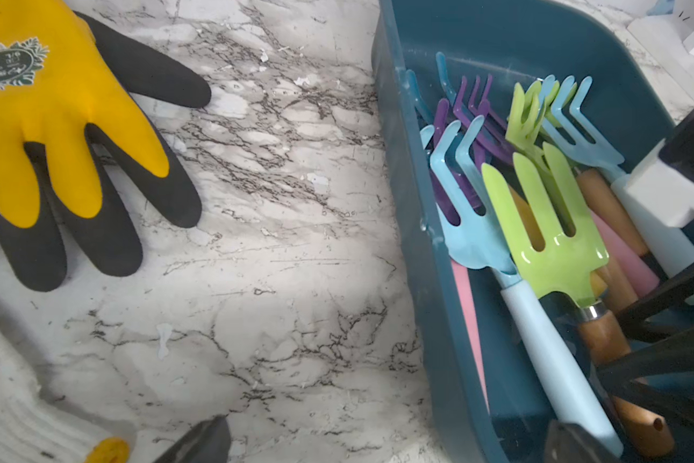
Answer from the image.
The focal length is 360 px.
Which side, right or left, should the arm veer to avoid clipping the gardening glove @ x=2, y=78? Right
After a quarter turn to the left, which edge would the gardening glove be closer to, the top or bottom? Bottom
